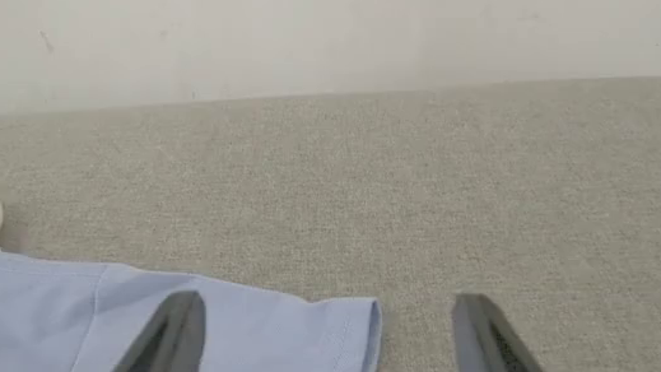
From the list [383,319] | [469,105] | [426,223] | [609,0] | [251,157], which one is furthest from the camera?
[609,0]

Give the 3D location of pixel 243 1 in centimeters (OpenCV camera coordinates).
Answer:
(-7.6, -16.0, 56.2)

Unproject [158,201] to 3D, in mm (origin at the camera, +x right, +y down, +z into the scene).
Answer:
(-96, 9, 351)

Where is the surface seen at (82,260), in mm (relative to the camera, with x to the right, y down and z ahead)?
(-125, 38, 313)

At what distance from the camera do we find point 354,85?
61.4 cm

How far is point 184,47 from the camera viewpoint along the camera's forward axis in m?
0.590

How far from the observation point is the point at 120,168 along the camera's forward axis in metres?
0.382

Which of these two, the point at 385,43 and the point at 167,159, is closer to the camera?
the point at 167,159

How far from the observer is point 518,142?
39.1 centimetres

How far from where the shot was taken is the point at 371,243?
31.2 centimetres

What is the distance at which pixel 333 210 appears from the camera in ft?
1.097

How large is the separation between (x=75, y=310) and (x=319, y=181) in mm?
146

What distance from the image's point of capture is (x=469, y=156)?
379 millimetres

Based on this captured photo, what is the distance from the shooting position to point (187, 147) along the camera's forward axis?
0.400 meters

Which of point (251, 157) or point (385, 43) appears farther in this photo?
point (385, 43)

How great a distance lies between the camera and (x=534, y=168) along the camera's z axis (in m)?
0.365

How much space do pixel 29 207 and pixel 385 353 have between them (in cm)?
22.2

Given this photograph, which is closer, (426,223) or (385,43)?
(426,223)

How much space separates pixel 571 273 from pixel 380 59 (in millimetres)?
349

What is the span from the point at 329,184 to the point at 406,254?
0.071 m

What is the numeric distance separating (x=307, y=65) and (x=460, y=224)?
32.1cm

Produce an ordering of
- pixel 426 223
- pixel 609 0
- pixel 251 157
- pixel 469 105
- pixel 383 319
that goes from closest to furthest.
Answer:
1. pixel 383 319
2. pixel 426 223
3. pixel 251 157
4. pixel 469 105
5. pixel 609 0

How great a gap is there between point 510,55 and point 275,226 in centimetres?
36.1
